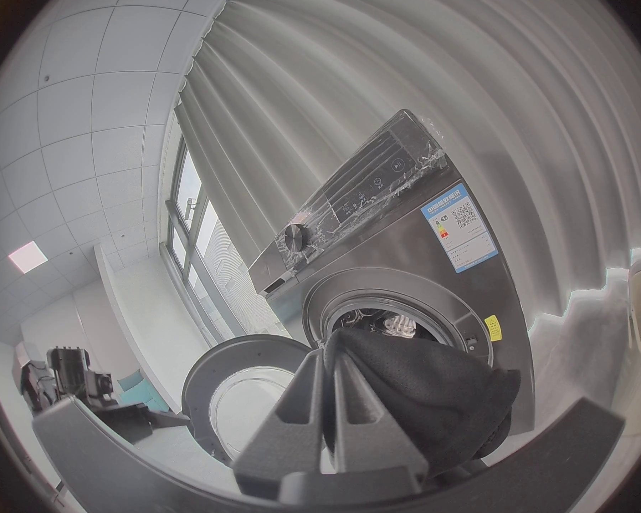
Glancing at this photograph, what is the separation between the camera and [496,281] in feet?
0.65

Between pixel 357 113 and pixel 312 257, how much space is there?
635 millimetres

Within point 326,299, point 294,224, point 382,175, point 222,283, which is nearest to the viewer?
point 382,175

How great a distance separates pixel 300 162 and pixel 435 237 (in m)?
0.77

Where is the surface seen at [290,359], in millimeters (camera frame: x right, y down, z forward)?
(-84, 276, 459)

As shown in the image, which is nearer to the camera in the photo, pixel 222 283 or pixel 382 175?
pixel 382 175

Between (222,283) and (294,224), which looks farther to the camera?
(222,283)

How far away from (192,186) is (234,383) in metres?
2.36

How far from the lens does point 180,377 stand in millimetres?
2452

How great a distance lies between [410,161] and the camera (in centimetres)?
20.9

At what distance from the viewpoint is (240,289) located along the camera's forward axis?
2156mm

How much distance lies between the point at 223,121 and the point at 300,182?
2.489 feet

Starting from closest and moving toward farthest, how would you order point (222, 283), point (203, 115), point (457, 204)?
point (457, 204) < point (203, 115) < point (222, 283)

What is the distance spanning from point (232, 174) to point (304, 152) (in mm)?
569

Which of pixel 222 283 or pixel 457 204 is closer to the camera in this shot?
pixel 457 204

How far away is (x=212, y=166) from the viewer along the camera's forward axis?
1120 millimetres

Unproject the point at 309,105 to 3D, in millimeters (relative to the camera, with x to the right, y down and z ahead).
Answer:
(-56, -694, 707)

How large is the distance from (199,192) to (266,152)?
150.0 cm

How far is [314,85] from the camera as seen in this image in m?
0.62

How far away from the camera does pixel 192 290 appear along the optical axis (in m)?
3.27

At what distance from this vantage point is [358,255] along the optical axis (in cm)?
31.8

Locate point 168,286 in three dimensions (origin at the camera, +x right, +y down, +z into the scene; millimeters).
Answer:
(-3084, 613, 3103)

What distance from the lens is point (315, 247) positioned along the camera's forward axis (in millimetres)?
354
